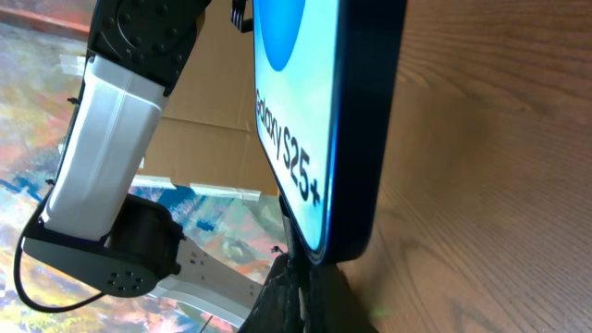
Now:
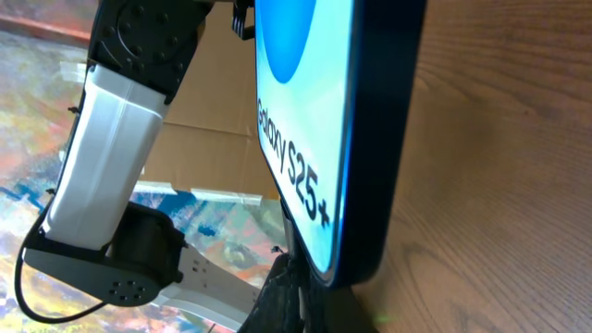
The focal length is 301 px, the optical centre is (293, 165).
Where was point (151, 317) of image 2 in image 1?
[149, 311]
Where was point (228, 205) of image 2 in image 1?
[227, 201]
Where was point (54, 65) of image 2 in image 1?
[53, 57]
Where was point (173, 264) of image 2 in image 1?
[171, 256]
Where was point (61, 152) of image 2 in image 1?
[60, 145]
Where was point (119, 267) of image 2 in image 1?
[118, 258]
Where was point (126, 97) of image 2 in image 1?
[125, 88]
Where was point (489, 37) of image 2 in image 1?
[488, 34]
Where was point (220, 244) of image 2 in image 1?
[219, 239]
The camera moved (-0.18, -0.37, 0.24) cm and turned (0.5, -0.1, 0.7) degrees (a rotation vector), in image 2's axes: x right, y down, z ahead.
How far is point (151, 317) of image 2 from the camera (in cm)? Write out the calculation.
Same point in image 1: (149, 311)
Lens distortion: small
With the camera's turn undone = (149, 311) rotated by (-0.5, 0.1, -0.7) degrees = (151, 316)
Disparity in y = 316 - 317 = -1 px, too small to triangulate
Estimated depth: about 108.4 cm
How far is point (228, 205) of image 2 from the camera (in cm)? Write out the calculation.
Same point in image 1: (227, 201)
Lens distortion: small
With the camera's turn undone = (227, 201) rotated by (-0.5, 0.1, -0.7) degrees = (228, 204)
Disparity in y = 204 - 205 = -1 px, too small to triangulate
Estimated depth: about 103.6 cm
